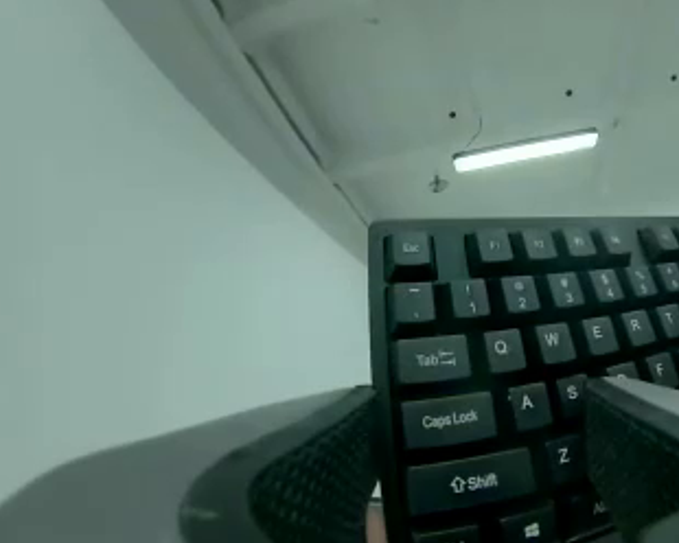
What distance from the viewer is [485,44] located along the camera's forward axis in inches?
77.22

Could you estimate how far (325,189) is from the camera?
10.870 ft

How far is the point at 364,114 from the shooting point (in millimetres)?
2797

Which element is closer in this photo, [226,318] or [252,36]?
[226,318]

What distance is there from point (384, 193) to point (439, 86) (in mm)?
1501

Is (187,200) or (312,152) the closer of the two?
(187,200)

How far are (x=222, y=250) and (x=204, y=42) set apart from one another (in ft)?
4.562

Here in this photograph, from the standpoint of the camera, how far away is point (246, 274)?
1.894 m

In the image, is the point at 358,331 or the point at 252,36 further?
the point at 358,331

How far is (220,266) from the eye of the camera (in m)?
1.731

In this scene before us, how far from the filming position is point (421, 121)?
274.3cm

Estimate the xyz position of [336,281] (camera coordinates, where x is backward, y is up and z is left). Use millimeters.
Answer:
(-2814, -81, 29)

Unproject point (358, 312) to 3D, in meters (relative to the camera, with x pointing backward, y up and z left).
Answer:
(-3.068, -0.365, -0.158)

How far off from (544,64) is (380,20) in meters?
1.361

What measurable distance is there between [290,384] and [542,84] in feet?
9.647

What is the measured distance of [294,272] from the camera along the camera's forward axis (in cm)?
231.4

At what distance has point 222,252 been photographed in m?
1.758
